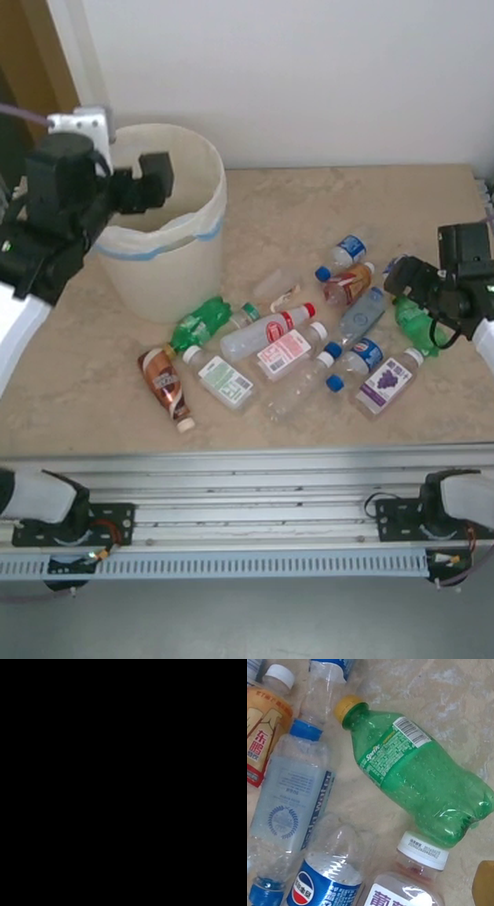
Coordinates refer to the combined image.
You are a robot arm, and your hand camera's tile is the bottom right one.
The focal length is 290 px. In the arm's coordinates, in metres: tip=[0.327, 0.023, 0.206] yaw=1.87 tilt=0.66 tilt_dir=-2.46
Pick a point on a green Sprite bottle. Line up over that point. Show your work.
Green Sprite bottle: pixel (425, 780)
Where the gripper would land: (388, 831)
Gap right in the picture ~ 0.035 m
Gap up in the picture ~ 0.043 m
Picture right, in the arm's axes = (cos(yaw), sin(yaw)) = (cos(1.87), sin(1.87)) = (-0.295, 0.956)
Picture up, in the arm's axes = (-sin(yaw), cos(yaw)) = (-0.956, -0.295)
Move = gap right * picture right + gap up * picture up = 0.035 * (-0.295, 0.956) + 0.043 * (-0.956, -0.295) = (-0.051, 0.021) m
New position = tip + move = (0.327, 0.023) + (-0.051, 0.021) = (0.276, 0.044) m
Length of the move = sqrt((-0.051)**2 + 0.021**2) = 0.055 m
Lined up to begin with (within 0.02 m)? 0.055 >= 0.02, so no
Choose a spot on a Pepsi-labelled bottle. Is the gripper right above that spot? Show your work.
Pepsi-labelled bottle: pixel (319, 889)
Where the gripper would land: (388, 831)
Gap right in the picture ~ -0.050 m
Gap up in the picture ~ -0.043 m
Picture right, in the arm's axes = (cos(yaw), sin(yaw)) = (cos(1.87), sin(1.87)) = (-0.295, 0.956)
Picture up, in the arm's axes = (-sin(yaw), cos(yaw)) = (-0.956, -0.295)
Move = gap right * picture right + gap up * picture up = -0.050 * (-0.295, 0.956) + (-0.043) * (-0.956, -0.295) = (0.056, -0.035) m
New position = tip + move = (0.327, 0.023) + (0.056, -0.035) = (0.383, -0.012) m
Length of the move = sqrt(0.056**2 + (-0.035)**2) = 0.066 m
Lined up (within 0.02 m)? 0.066 >= 0.02, so no
